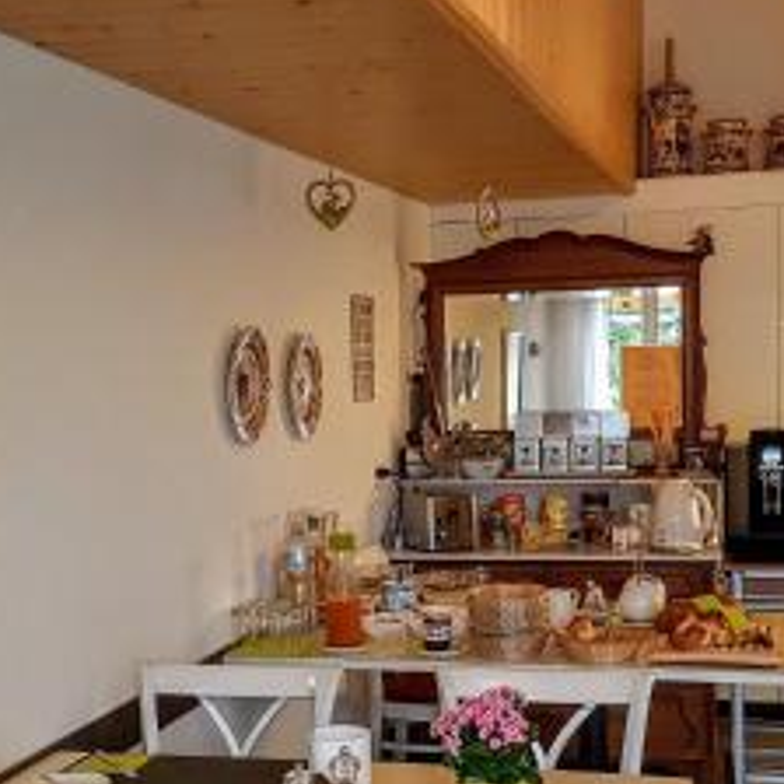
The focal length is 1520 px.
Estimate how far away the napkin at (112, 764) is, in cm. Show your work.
Endpoints: (75, 763), (148, 763)
Physical size ≈ 13.8 cm
Size in pixels = 148 − 75 = 73 px
Distance = focal length × physical size / size in pixels = 1520 × 13.8 / 73 = 287.3 cm
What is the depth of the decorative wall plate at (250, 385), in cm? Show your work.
Endpoints: (248, 325), (248, 446)
Physical size ≈ 31.7 cm
Size in pixels = 446 − 325 = 121 px
Distance = focal length × physical size / size in pixels = 1520 × 31.7 / 121 = 398.2 cm
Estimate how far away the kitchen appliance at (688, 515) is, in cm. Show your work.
Endpoints: (684, 477), (684, 552)
Physical size ≈ 25.4 cm
Size in pixels = 552 − 477 = 75 px
Distance = focal length × physical size / size in pixels = 1520 × 25.4 / 75 = 514.8 cm
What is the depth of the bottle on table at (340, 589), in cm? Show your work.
Endpoints: (340, 529), (344, 649)
Physical size ≈ 30.9 cm
Size in pixels = √((344 − 340)² + (649 − 529)²) = 120 px
Distance = focal length × physical size / size in pixels = 1520 × 30.9 / 120 = 391.4 cm
